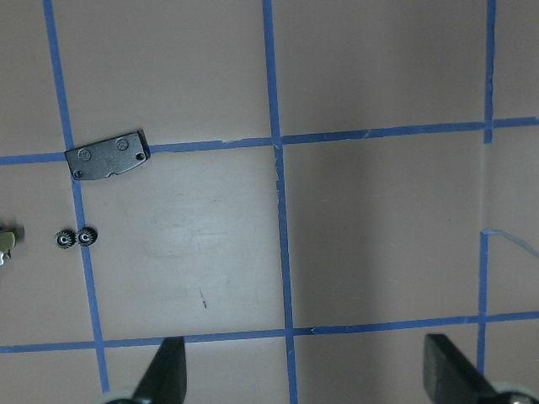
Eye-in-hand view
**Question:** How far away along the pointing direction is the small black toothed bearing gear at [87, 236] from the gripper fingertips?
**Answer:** That'd be 0.299 meters.

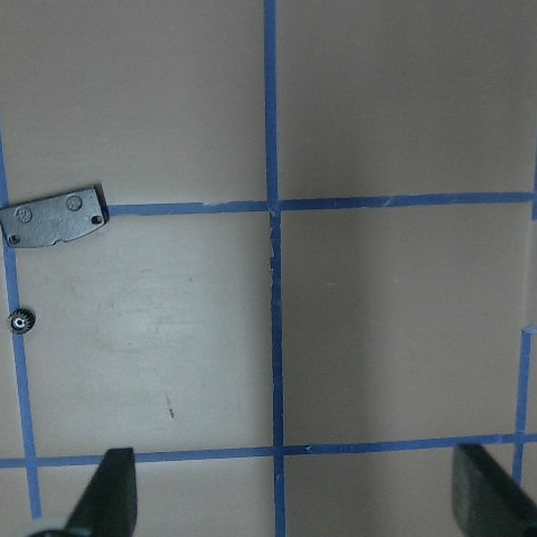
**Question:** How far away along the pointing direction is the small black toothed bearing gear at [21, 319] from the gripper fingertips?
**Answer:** That'd be 0.308 meters.

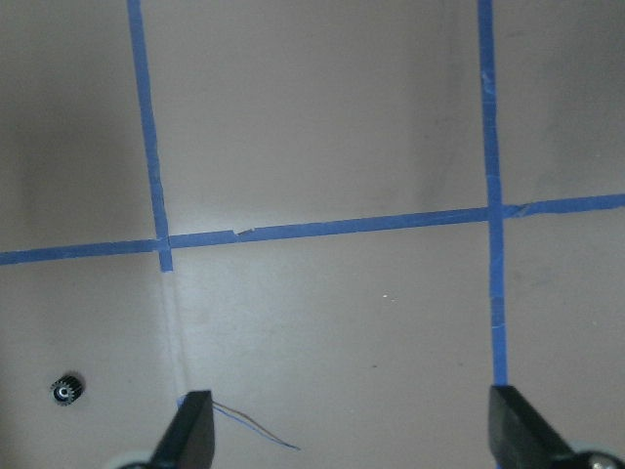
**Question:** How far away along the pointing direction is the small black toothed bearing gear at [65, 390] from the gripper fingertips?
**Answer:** That'd be 0.195 meters.

